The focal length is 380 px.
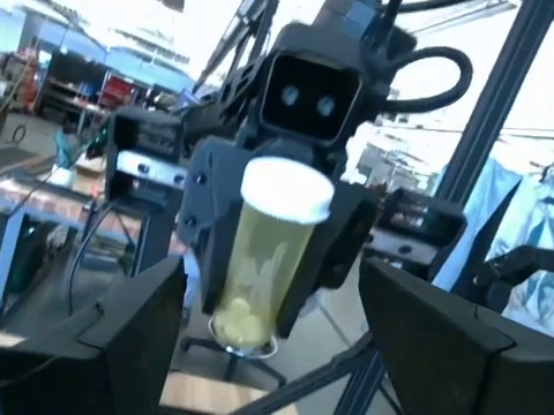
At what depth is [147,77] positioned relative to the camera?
4506 mm

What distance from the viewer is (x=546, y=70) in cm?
316.7

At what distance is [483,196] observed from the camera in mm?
2667

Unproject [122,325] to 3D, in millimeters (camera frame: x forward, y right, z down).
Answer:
(62, -27, 20)

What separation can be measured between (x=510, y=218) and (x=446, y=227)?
2.719 m

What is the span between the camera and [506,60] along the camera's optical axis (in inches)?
20.42

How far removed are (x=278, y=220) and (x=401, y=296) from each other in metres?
0.060

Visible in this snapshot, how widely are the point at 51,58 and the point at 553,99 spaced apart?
5245mm

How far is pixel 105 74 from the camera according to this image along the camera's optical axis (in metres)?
4.521

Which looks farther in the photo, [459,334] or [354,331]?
[354,331]

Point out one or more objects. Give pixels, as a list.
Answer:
- bottle (261, 259)

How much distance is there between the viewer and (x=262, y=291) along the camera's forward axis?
0.148m

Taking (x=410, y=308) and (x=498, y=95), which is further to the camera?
(x=498, y=95)

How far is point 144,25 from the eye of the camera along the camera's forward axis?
439.9cm

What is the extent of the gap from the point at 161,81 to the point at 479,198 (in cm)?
369.1

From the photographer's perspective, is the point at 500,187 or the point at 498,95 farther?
the point at 500,187

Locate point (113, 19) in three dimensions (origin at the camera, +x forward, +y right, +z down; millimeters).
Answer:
(4366, -1978, -2288)

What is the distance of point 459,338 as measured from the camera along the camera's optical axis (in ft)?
0.228
